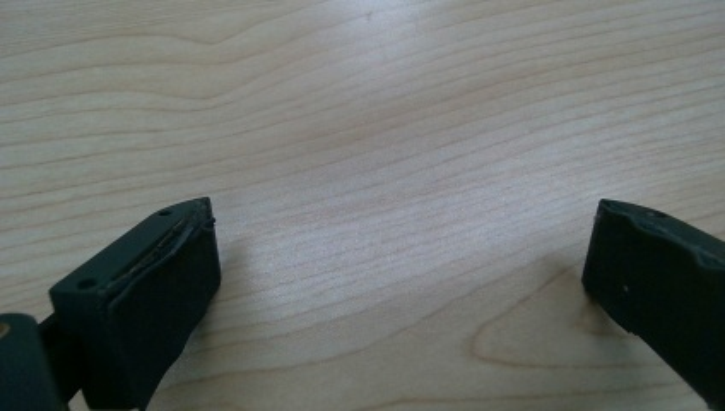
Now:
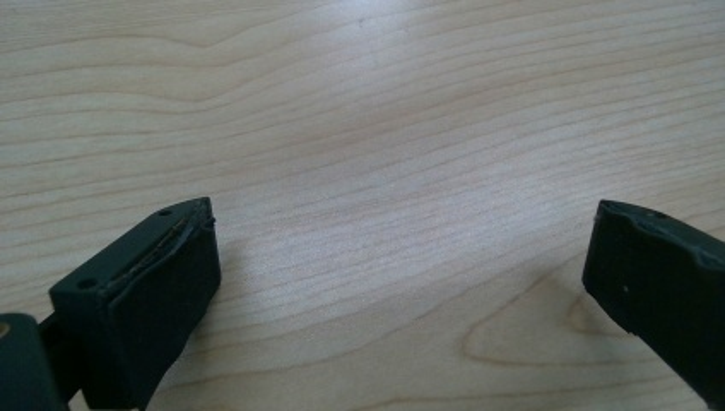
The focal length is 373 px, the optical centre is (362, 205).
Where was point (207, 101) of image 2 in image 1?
[215, 99]
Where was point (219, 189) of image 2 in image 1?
[226, 186]
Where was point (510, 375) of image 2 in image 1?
[520, 377]
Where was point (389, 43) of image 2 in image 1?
[397, 37]
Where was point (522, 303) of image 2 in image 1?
[533, 303]
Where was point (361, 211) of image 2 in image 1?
[368, 208]
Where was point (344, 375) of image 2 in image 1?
[350, 375]
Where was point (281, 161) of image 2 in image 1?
[287, 158]
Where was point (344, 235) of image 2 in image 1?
[351, 233]
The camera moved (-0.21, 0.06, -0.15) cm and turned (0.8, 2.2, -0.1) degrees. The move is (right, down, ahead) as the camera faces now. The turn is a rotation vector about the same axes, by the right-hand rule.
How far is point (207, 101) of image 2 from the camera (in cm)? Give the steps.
Same point in image 1: (215, 99)
Lens distortion: small
Corrected for the turn = (215, 99) rotated by (-0.8, -2.2, 0.1) degrees = (199, 103)
Parallax in x = 199 - 207 = -8 px, too small to triangulate
Depth by eye ≈ 12.0 cm
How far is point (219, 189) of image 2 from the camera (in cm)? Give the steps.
Same point in image 1: (226, 186)
Lens distortion: small
Corrected for the turn = (226, 186) rotated by (-0.8, -2.2, 0.1) degrees = (210, 191)
Parallax in x = 210 - 219 = -9 px, too small to triangulate
Depth by eye ≈ 10.7 cm
